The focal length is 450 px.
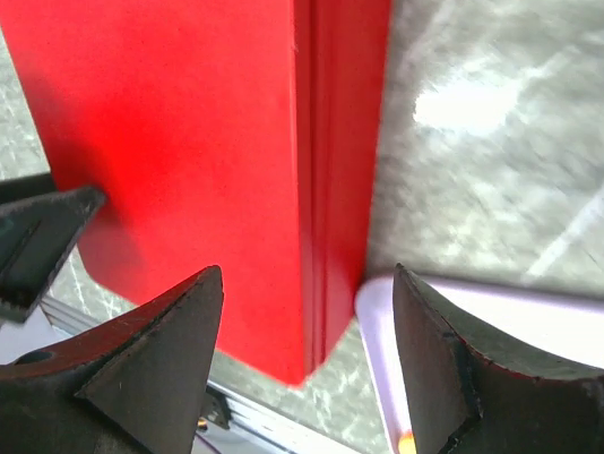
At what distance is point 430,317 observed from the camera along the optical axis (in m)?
0.098

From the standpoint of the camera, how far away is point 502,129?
0.200 m

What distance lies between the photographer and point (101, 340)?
0.290 ft

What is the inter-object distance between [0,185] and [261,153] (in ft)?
0.718

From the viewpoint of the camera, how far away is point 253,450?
22.85 inches

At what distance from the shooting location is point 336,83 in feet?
0.593

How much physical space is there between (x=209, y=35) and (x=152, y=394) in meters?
0.131

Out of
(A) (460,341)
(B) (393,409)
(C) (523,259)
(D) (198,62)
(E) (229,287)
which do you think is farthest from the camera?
(B) (393,409)

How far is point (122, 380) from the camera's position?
0.079m

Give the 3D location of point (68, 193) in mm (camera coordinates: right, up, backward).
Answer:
(-138, 20, -266)

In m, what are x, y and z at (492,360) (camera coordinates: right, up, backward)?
(0.032, -0.022, -0.072)

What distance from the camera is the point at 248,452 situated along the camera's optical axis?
1.962 feet

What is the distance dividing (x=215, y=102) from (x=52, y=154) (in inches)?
6.43

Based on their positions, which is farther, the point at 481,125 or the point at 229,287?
the point at 229,287

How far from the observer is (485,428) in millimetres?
62

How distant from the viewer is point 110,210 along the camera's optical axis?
0.283 metres

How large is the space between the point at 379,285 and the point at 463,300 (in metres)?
0.055

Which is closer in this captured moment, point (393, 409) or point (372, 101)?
point (372, 101)

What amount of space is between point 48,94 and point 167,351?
21.9 cm

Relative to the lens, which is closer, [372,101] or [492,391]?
[492,391]

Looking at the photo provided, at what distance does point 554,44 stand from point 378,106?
3.24 inches

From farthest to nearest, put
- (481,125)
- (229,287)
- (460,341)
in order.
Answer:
(229,287) > (481,125) > (460,341)

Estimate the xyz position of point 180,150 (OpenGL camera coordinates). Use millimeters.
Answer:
(-58, 37, -214)
